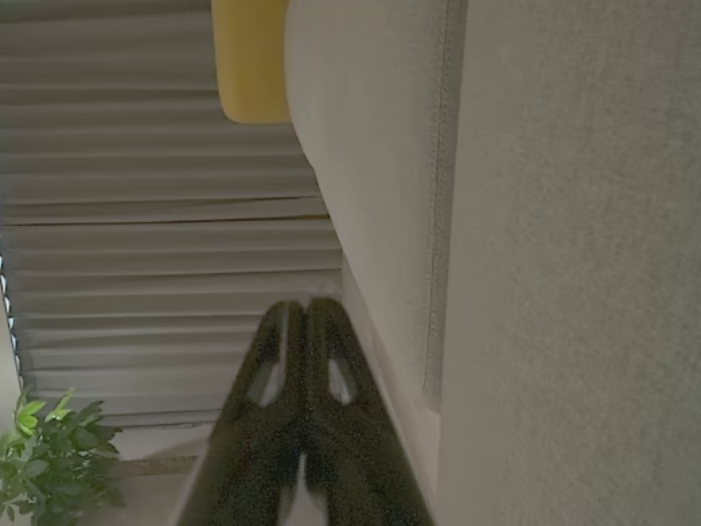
Prompt: Check if the spot at pixel (x=10, y=217) is closer to camera than the spot at pixel (x=692, y=284).
Response: No

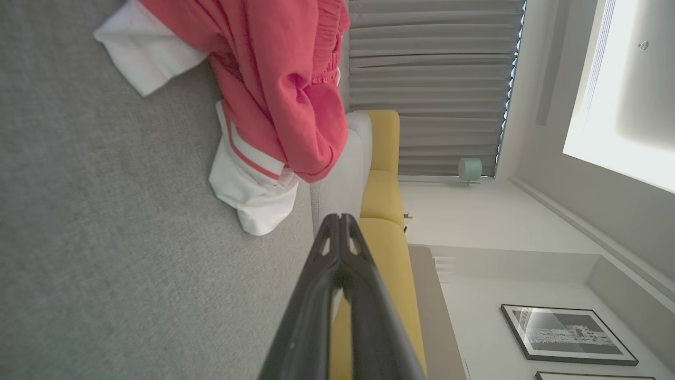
Prompt: Check if the spot at pixel (x=168, y=358) is closer to camera than the spot at pixel (x=107, y=268).
Response: No

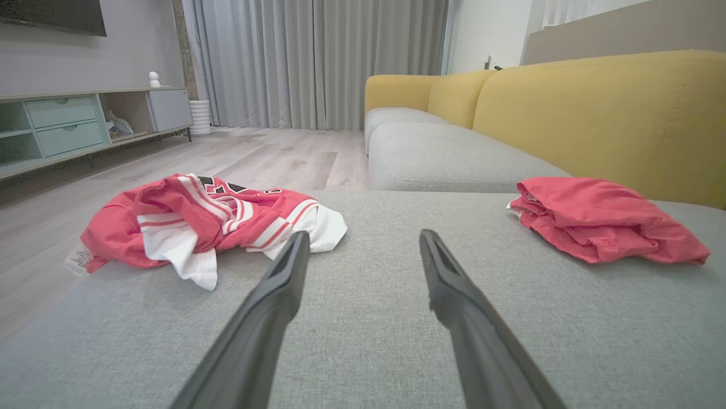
Prompt: Check if the spot at pixel (x=328, y=207) is closer to camera than the spot at pixel (x=192, y=154).
Response: Yes

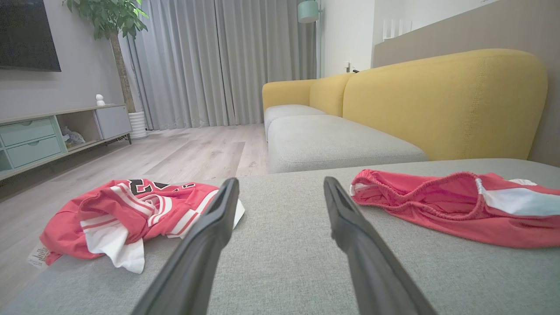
Prompt: Check if the spot at pixel (x=224, y=24) is closer to camera than the spot at pixel (x=500, y=114).
Response: No

